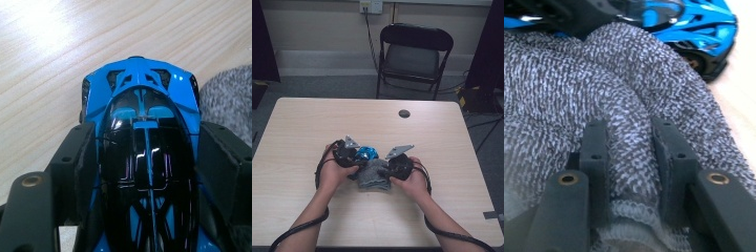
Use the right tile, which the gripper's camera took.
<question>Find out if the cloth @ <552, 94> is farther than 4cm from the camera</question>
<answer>yes</answer>
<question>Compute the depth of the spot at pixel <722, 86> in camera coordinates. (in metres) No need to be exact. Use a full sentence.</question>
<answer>Looking through the camera, the spot at pixel <722, 86> is about 0.14m away.</answer>
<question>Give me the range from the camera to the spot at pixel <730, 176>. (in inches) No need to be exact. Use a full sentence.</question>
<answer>From the lens, the spot at pixel <730, 176> is about 3in away.</answer>
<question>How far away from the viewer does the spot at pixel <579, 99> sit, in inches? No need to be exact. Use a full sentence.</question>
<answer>The spot at pixel <579, 99> sits 3in from the camera.</answer>
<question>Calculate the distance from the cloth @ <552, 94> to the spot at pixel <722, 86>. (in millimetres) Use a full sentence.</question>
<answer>The cloth @ <552, 94> and the spot at pixel <722, 86> sit about 97mm from each other.</answer>
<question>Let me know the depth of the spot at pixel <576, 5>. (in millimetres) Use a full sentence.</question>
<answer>Along the camera's viewing axis, the spot at pixel <576, 5> is 100mm out.</answer>
